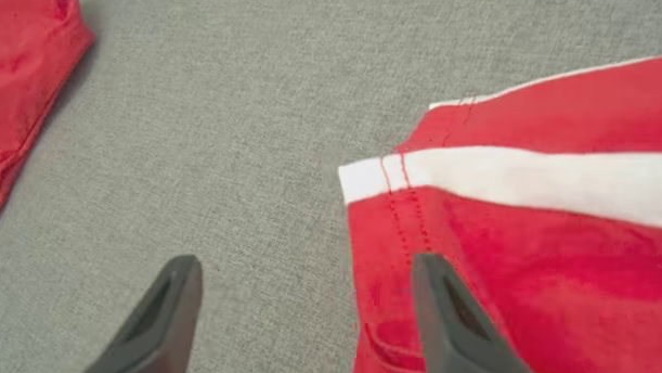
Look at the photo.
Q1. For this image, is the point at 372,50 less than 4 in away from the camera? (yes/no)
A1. No

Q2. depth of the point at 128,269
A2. 231 mm

